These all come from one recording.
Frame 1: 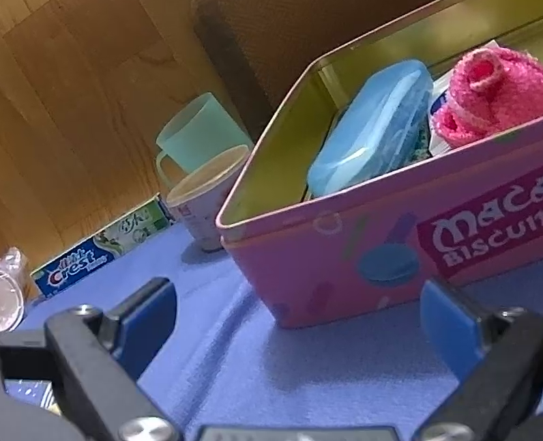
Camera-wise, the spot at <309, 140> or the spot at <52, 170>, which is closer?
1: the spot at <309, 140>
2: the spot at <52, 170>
1

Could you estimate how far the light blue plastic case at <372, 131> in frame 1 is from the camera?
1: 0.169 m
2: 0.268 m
2

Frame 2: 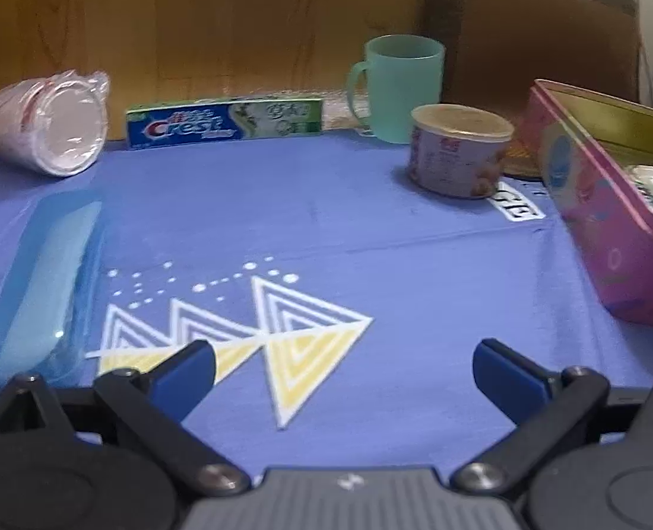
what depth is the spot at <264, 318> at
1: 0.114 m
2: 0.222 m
2

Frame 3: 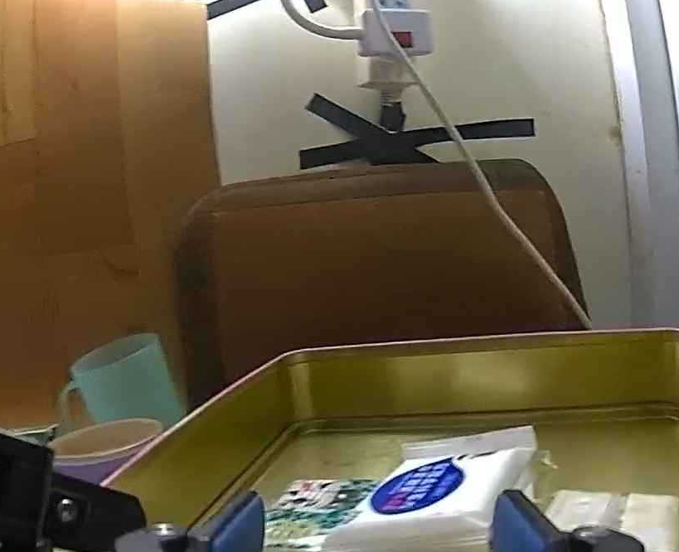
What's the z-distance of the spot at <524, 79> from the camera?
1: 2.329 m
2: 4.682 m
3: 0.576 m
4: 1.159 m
3

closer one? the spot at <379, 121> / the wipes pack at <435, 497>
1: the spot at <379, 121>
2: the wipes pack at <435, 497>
2

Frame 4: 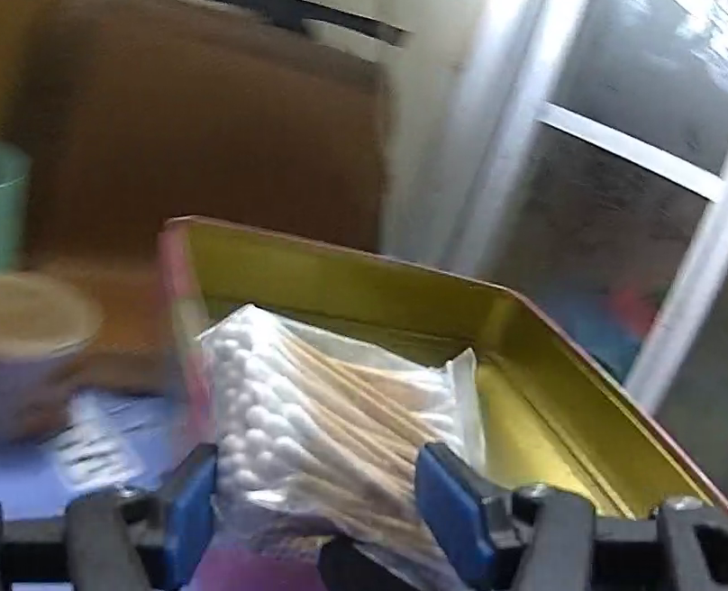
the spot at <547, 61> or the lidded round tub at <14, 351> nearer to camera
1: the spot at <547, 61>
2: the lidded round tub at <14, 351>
2

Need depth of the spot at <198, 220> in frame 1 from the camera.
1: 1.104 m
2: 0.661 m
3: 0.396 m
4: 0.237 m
3

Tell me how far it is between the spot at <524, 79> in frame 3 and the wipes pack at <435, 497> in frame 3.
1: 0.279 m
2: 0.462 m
2

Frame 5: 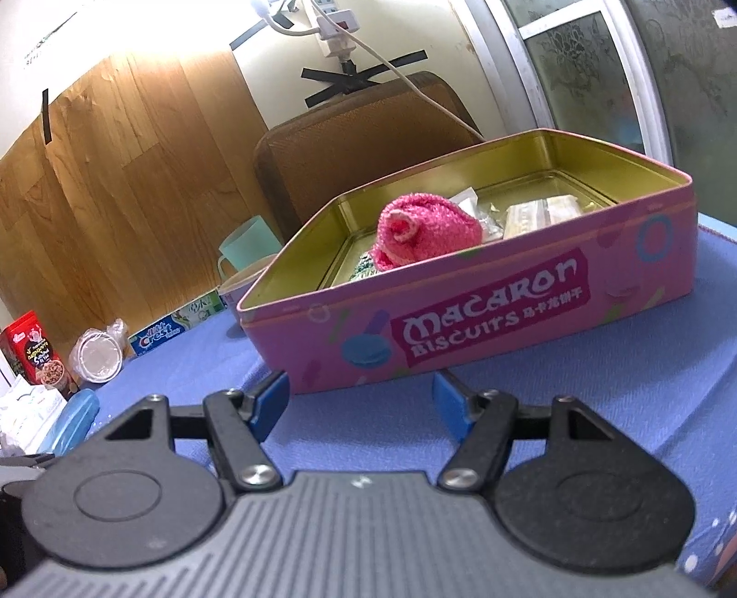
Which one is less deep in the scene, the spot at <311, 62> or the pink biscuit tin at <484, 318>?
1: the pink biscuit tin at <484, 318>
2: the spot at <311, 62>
1

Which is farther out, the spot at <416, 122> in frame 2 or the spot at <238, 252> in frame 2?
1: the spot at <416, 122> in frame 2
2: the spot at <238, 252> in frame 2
1

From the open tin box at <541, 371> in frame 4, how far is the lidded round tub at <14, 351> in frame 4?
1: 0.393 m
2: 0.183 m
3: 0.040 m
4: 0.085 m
1

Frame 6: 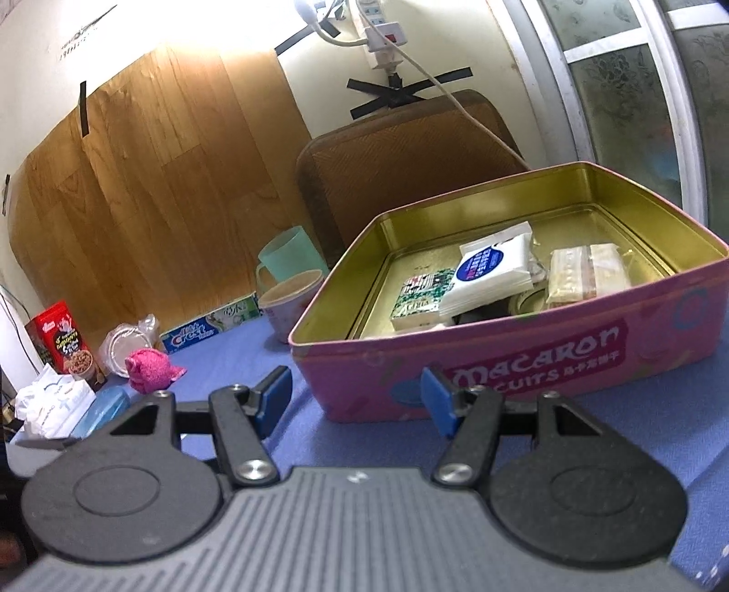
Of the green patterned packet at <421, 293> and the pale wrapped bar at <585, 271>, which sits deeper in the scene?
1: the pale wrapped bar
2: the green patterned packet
2

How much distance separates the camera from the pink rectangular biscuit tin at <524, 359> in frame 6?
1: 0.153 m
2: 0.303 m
1

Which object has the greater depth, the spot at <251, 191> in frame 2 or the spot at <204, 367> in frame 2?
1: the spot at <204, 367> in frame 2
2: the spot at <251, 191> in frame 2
2

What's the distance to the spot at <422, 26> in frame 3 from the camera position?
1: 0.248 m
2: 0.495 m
2

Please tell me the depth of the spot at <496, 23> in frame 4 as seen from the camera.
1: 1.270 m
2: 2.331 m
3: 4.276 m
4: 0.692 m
4

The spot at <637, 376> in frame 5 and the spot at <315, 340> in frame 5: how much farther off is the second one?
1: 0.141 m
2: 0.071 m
2

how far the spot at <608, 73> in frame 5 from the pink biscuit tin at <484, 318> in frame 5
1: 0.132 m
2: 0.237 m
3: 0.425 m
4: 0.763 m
3

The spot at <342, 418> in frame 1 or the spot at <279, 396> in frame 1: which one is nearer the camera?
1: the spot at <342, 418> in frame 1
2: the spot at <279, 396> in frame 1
1

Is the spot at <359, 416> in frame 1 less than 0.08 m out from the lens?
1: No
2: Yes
1

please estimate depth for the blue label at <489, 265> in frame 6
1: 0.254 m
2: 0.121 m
1

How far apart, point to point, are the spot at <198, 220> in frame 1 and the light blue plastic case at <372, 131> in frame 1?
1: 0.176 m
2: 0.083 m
1

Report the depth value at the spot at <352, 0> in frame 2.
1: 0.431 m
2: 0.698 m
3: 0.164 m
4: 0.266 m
1

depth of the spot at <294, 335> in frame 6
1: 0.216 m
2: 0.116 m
1

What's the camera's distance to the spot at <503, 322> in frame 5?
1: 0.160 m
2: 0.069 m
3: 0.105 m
1

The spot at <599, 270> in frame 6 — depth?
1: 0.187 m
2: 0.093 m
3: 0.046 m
1

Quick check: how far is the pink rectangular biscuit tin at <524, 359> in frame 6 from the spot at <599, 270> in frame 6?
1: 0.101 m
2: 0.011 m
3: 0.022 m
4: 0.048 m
1

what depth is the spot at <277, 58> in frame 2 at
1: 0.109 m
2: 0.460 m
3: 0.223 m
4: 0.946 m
2

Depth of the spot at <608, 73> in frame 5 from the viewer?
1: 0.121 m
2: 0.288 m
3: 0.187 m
2

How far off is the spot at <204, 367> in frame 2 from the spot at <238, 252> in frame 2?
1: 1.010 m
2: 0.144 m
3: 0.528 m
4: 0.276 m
2

